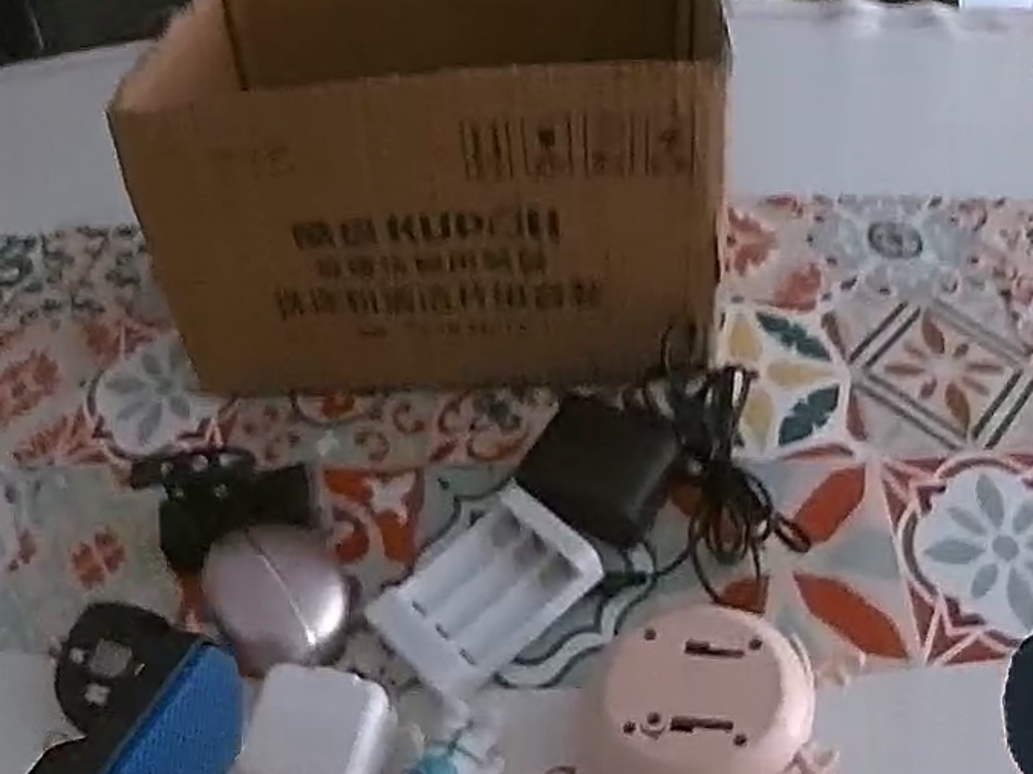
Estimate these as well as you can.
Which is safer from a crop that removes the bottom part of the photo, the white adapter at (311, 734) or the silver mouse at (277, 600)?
The silver mouse
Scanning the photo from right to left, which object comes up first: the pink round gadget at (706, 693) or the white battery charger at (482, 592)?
The pink round gadget
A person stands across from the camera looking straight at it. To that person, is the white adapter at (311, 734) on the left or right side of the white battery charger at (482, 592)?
Right
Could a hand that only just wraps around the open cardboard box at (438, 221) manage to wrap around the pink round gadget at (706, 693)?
Yes
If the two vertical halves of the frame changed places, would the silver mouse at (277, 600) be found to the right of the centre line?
Yes
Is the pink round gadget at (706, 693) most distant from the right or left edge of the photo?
Left
